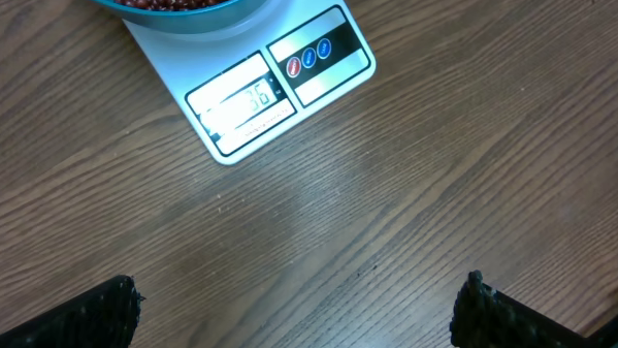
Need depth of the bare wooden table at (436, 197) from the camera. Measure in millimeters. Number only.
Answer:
296
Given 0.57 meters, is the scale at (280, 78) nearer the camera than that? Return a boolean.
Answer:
True
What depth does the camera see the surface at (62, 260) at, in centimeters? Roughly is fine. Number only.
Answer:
25
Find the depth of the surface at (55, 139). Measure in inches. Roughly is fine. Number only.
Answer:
10
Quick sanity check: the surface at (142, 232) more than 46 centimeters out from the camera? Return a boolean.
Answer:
False
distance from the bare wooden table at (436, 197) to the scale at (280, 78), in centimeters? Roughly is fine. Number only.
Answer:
17
